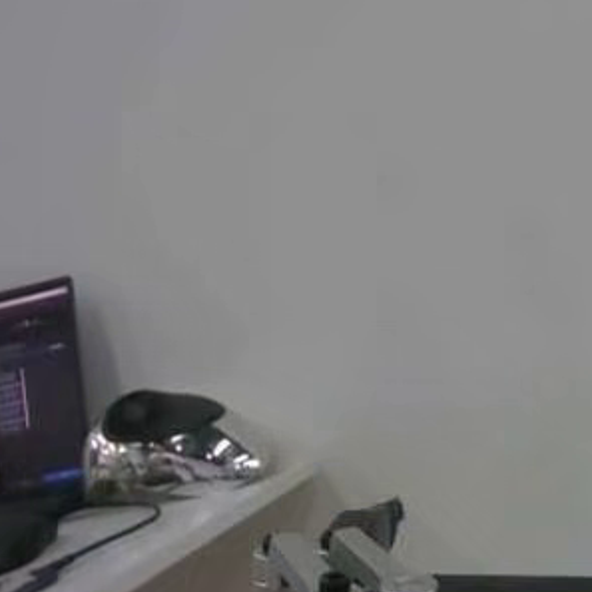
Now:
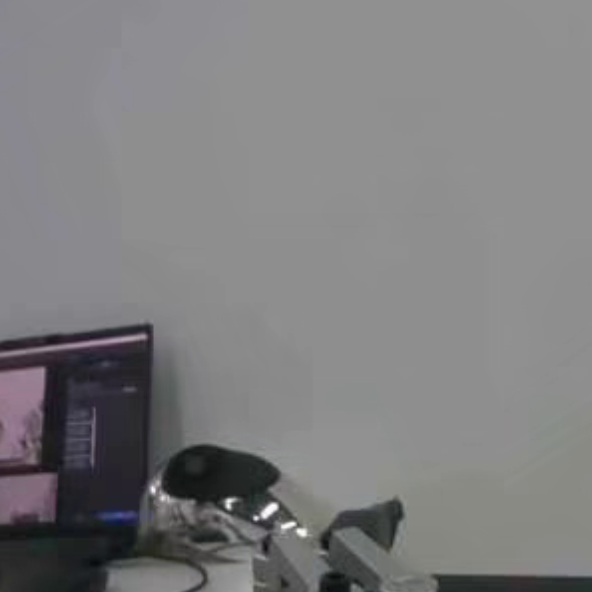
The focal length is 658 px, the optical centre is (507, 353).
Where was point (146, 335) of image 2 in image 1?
[66, 288]
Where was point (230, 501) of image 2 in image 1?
[176, 439]
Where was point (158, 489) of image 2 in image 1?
[100, 440]
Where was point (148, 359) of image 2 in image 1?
[71, 311]
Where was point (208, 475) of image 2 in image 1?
[150, 418]
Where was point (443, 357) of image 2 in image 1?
[376, 275]
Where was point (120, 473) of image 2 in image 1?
[58, 433]
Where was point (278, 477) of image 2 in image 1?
[225, 411]
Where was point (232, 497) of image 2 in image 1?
[178, 434]
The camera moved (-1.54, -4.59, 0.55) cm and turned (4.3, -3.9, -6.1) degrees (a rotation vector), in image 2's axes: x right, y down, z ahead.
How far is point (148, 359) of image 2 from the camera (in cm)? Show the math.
Same point in image 1: (71, 311)
Lens distortion: small
Corrected for the turn = (71, 311) rotated by (-4.3, 3.9, 6.1) degrees = (138, 319)
Shift in y = 319 - 359 = -40 px
Pixels from centre = 319 - 353 = -34 px
Depth = (focal length * move down - pixels from centre * move ahead) / shift = (658 * (-4.59) - (-34) * 0.55) / (-40) = (-3020.22 - (-18.7)) / (-40) = -3001.52 / (-40) = 75.0 cm
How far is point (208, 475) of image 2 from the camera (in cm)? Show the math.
Same point in image 1: (150, 418)
Lens distortion: small
Corrected for the turn = (150, 418) rotated by (-4.3, 3.9, 6.1) degrees = (196, 430)
Shift in y = 430 - 475 = -45 px
Pixels from centre = 430 - 353 = 77 px
Depth = (focal length * move down - pixels from centre * move ahead) / shift = (658 * (-4.59) - 77 * 0.55) / (-45) = (-3020.22 - 42.35) / (-45) = -3062.57 / (-45) = 68.1 cm
